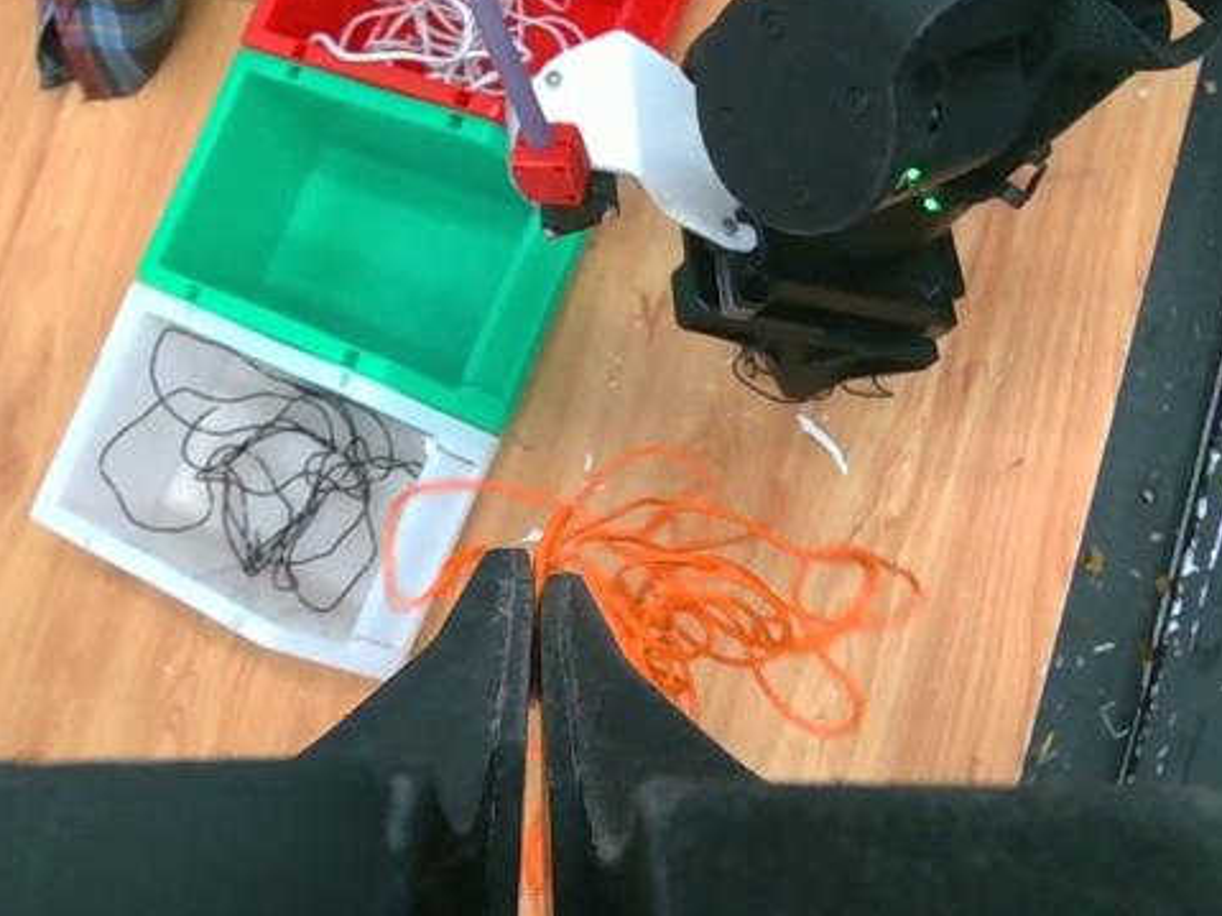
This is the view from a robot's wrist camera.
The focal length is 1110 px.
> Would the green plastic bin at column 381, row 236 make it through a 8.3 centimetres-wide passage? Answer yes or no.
no
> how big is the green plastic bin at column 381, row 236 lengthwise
~18.4 centimetres
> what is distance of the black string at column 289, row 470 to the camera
~55.8 centimetres
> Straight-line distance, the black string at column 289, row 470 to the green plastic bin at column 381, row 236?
~12.9 centimetres
